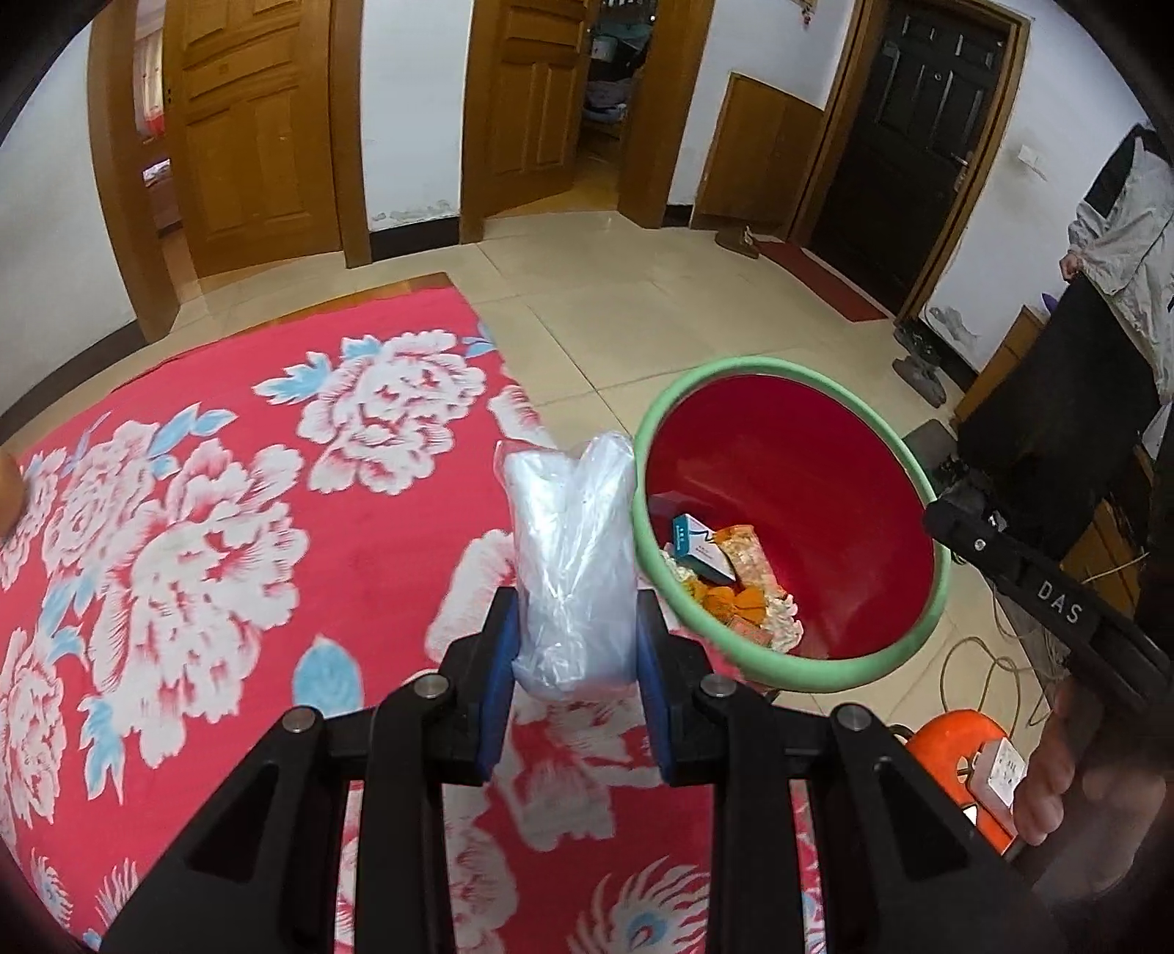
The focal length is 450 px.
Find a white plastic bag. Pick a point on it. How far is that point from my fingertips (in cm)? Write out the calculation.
Where the fingertips would meet: at (580, 603), depth ≈ 13.1 cm
White plastic bag: at (572, 521), depth ≈ 11.2 cm
Ahead = object depth − fingertip depth = 11.2 − 13.1 = -1.9 cm
Right of the fingertips ≈ -0.2 cm
Down from the fingertips ≈ -2.6 cm
Distance = √(ahead² + right² + down²) = √((-1.9)² + (-0.2)² + (-2.6)²) = 3.2 cm
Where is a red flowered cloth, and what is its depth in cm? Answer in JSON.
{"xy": [275, 521], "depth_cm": 18.4}
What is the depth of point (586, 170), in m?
2.462
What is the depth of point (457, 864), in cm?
11.3
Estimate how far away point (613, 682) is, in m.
0.099
